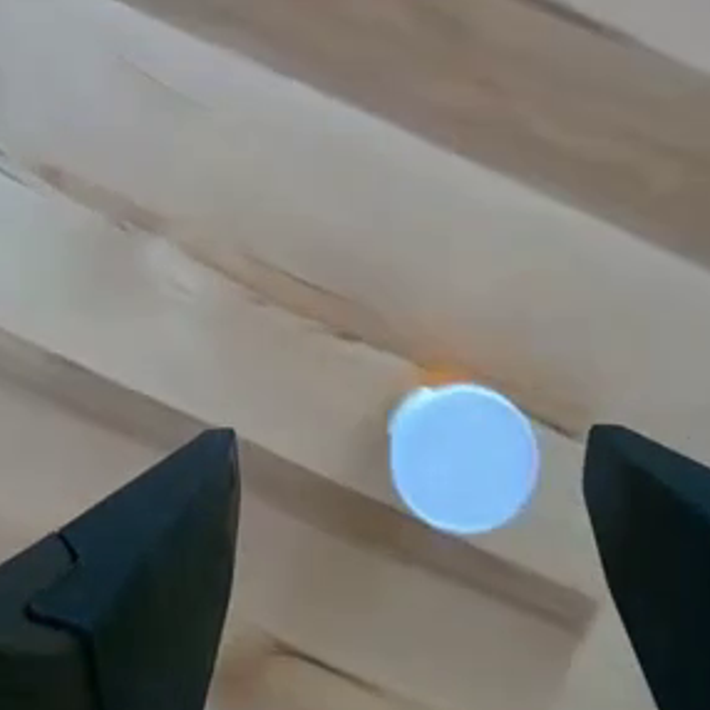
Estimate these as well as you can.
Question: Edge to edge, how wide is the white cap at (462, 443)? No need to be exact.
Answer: It measures about 26mm.

